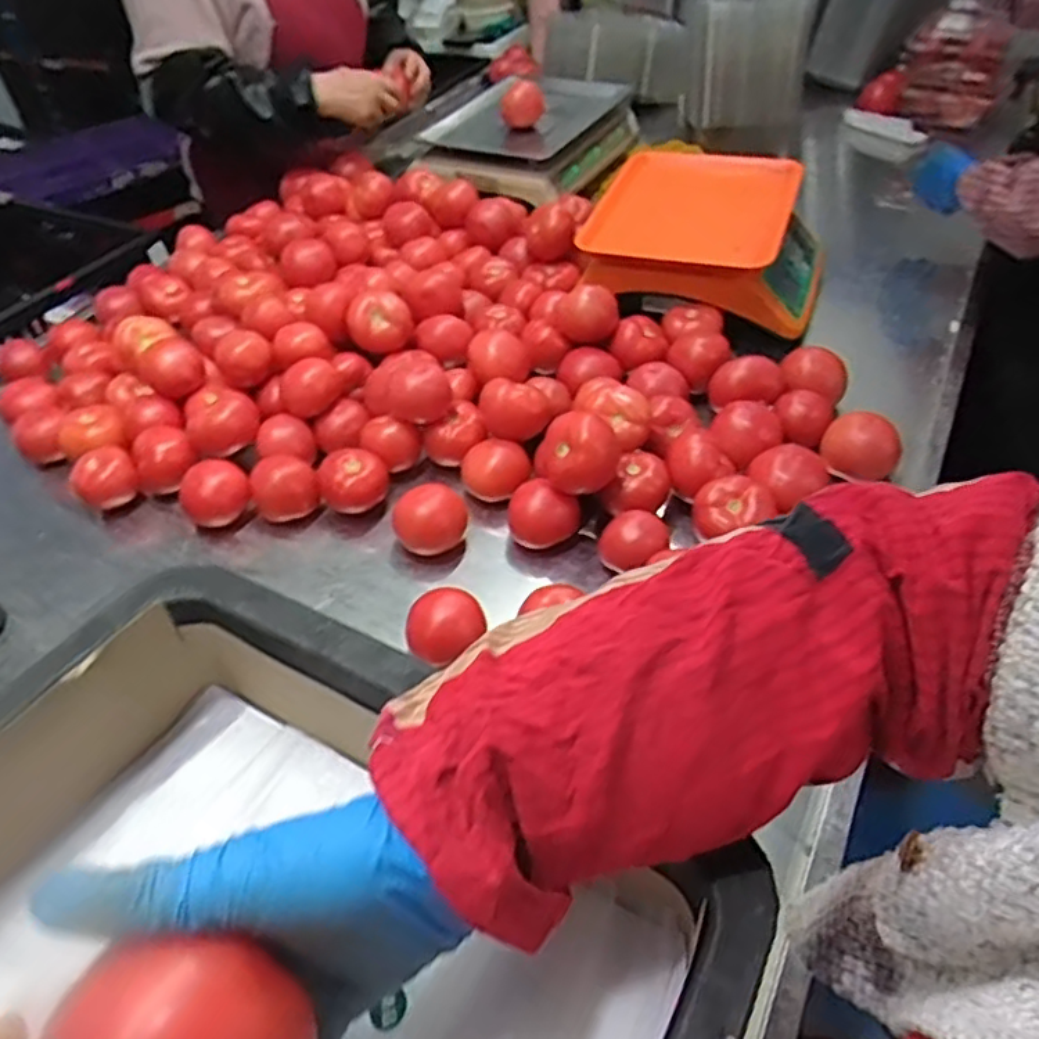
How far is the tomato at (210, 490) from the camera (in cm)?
79.2
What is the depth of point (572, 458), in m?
0.69
